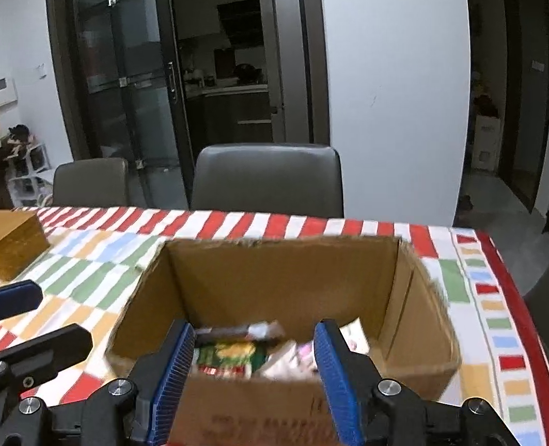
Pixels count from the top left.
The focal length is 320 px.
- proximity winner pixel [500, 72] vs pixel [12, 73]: pixel [12, 73]
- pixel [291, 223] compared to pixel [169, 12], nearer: pixel [291, 223]
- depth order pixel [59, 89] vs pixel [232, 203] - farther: pixel [59, 89]
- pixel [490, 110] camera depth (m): 2.7
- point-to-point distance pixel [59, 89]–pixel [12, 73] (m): 0.6
